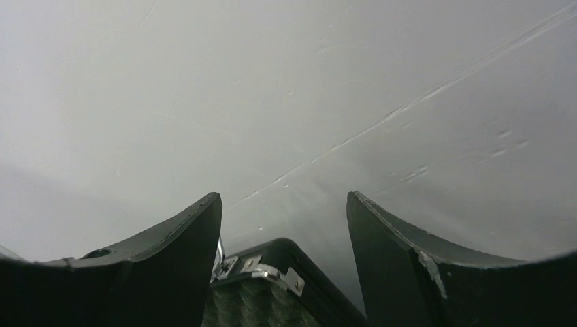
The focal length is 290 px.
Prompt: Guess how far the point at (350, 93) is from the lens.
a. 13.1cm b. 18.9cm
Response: b

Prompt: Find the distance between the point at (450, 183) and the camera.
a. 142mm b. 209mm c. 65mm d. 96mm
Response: b

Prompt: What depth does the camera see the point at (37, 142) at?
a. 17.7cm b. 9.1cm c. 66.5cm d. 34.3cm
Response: d

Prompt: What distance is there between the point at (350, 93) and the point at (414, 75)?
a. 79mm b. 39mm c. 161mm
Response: b

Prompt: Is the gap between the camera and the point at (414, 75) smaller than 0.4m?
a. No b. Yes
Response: b

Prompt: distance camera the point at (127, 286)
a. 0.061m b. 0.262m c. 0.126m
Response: a

